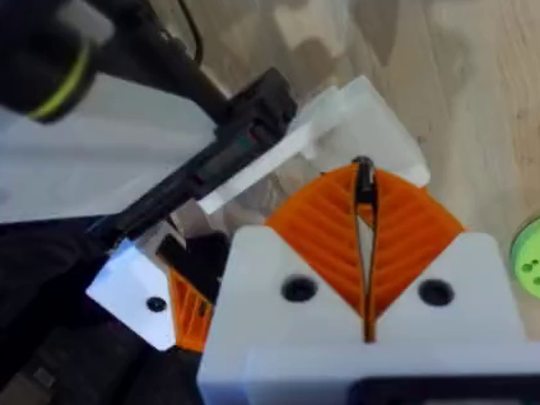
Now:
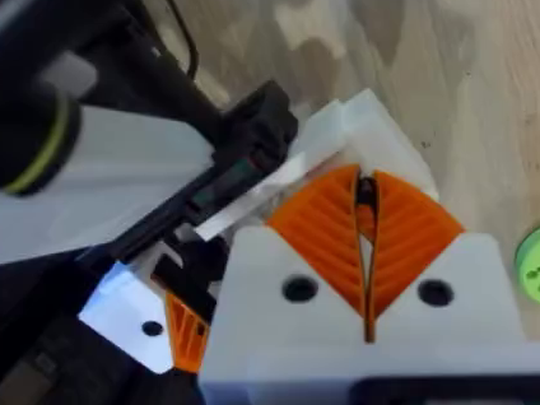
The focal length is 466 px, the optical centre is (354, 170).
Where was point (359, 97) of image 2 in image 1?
[355, 82]
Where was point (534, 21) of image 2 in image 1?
[523, 18]
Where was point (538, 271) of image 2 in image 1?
[532, 264]
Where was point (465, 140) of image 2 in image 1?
[459, 135]
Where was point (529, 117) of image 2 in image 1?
[520, 112]
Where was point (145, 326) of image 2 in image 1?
[150, 302]
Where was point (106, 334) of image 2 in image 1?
[111, 309]
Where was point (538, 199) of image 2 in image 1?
[531, 193]
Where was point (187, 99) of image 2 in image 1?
[193, 82]
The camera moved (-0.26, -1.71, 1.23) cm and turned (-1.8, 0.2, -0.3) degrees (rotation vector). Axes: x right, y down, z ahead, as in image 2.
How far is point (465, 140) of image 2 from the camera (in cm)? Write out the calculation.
In image 1: (459, 135)
Lens distortion: small
Without the rotation = (459, 135) rotated by (1.8, -0.2, 0.3) degrees = (458, 121)
Parallax in y = 121 - 140 = -19 px
Pixels from centre = 121 - 170 = -49 px
Depth = (focal length * move down - pixels from centre * move ahead) / parallax = (466 * (-1.71) - (-49) * 1.23) / (-19) = (-796.86 - (-60.27)) / (-19) = -736.59 / (-19) = 38.8 cm
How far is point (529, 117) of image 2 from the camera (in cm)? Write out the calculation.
In image 1: (520, 112)
Lens distortion: small
Without the rotation = (520, 112) rotated by (1.8, -0.2, 0.3) degrees = (519, 98)
Parallax in y = 98 - 117 = -19 px
Pixels from centre = 98 - 170 = -72 px
Depth = (focal length * move down - pixels from centre * move ahead) / parallax = (466 * (-1.71) - (-72) * 1.23) / (-19) = (-796.86 - (-88.56)) / (-19) = -708.3 / (-19) = 37.3 cm
